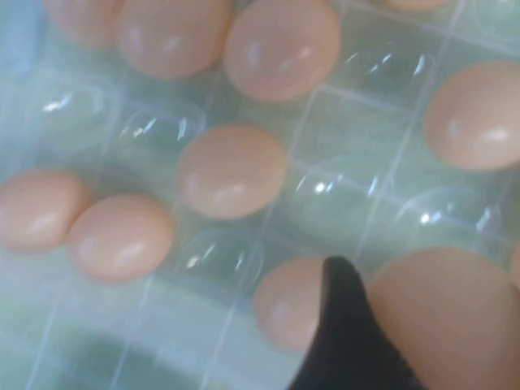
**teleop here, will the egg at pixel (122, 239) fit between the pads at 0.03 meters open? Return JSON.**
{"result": false}

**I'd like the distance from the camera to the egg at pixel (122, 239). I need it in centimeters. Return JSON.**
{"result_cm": 22.5}

